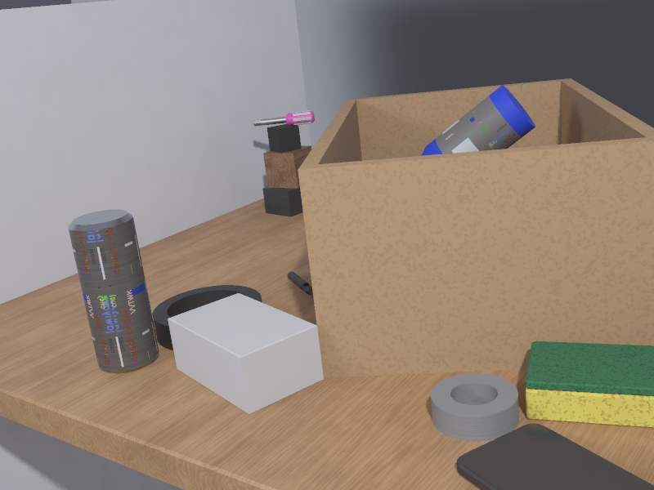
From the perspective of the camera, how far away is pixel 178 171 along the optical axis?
106.5 centimetres

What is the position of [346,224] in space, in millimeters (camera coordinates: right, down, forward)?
(14, -15, 572)

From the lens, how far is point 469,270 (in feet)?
1.878

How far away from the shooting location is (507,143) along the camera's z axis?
0.742 m

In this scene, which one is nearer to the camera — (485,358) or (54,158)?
(485,358)

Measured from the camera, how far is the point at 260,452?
0.521 meters

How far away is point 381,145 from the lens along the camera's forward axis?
921 mm

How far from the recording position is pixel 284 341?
0.580 m

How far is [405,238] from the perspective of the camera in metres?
0.570

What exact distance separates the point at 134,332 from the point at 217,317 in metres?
0.077

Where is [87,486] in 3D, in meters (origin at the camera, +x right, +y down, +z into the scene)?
(-0.308, 0.310, 0.990)

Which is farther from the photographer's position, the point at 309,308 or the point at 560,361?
the point at 309,308

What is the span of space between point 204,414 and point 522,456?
237 mm

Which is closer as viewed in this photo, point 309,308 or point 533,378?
point 533,378

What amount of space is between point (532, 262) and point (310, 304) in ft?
0.875

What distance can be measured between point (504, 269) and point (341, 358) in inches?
5.70

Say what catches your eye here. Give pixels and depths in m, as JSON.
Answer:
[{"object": "can", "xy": [114, 290], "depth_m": 0.636}, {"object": "screwdriver", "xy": [289, 119], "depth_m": 1.085}, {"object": "box", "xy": [247, 351], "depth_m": 0.564}]

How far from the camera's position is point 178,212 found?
1.072 m
